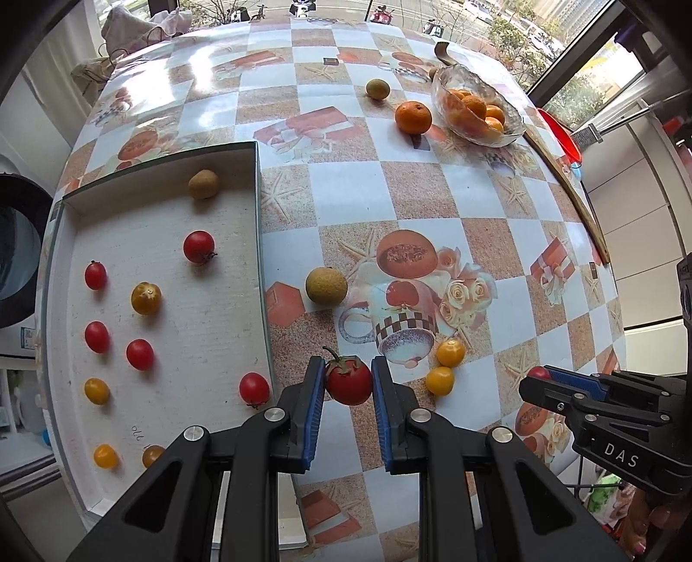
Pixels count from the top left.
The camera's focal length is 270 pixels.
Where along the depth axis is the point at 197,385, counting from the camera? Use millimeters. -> 154 millimeters
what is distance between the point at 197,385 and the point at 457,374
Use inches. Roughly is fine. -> 8 inches
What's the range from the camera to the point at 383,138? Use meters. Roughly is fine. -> 0.23 meters
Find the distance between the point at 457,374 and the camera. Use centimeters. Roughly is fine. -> 20 centimeters
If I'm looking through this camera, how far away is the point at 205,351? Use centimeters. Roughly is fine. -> 16 centimeters
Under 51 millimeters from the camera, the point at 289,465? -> No
